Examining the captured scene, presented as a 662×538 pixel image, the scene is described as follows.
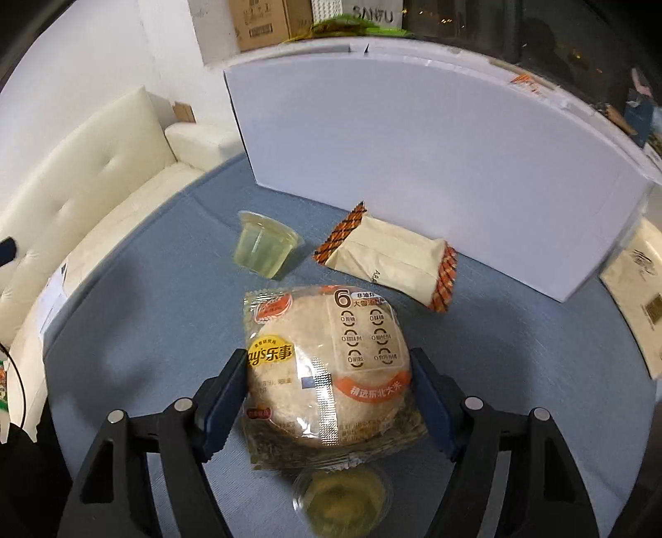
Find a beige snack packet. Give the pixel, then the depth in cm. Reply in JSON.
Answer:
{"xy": [389, 259], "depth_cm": 14.5}

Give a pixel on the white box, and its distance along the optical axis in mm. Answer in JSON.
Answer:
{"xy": [414, 157], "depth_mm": 125}

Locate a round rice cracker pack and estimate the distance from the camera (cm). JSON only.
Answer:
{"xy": [327, 364], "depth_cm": 8.9}

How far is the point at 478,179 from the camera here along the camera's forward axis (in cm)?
11.1

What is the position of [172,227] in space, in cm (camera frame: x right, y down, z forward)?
(-15.0, -5.7, 21.1)

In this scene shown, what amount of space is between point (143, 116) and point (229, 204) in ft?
3.541

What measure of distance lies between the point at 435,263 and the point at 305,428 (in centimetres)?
11.4

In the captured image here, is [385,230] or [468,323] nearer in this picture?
[468,323]

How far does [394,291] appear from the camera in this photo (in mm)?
149

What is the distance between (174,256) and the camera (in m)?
0.188

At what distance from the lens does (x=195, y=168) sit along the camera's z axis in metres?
0.820

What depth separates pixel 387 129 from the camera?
11.9 cm

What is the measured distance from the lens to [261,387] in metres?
0.091

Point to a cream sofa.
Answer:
(83, 195)

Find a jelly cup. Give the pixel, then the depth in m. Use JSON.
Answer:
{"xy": [344, 503], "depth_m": 0.073}

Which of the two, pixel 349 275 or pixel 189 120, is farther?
pixel 189 120

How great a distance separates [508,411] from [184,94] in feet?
3.946

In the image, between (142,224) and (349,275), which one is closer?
(349,275)

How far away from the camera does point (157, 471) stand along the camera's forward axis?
0.097 metres

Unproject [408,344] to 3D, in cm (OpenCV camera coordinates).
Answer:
(4.5, 3.1, 13.1)

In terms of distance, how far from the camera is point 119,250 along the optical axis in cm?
20.8

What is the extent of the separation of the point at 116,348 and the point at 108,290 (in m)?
0.072
